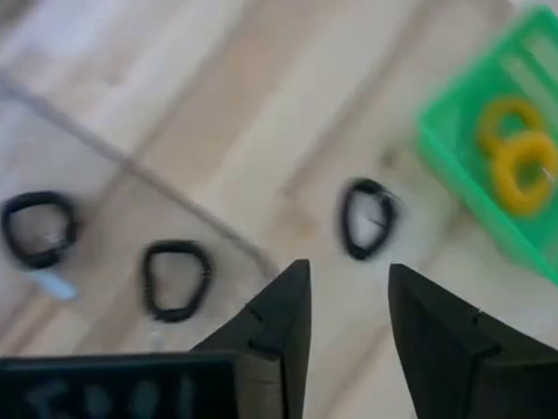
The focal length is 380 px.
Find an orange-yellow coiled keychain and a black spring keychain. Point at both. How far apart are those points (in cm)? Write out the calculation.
Orange-yellow coiled keychain: pixel (517, 151), depth ≈ 26.4 cm
Black spring keychain: pixel (365, 186), depth ≈ 27.5 cm
Gap across the image ≈ 10.9 cm
Depth gap = 27.5 - 26.4 = 1.1 cm
Distance = √(gap across the image² + depth gap²) = √(10.9² + 1.1²) = 11.0 cm
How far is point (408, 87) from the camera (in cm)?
27.7
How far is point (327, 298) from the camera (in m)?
0.27
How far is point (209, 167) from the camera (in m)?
0.26
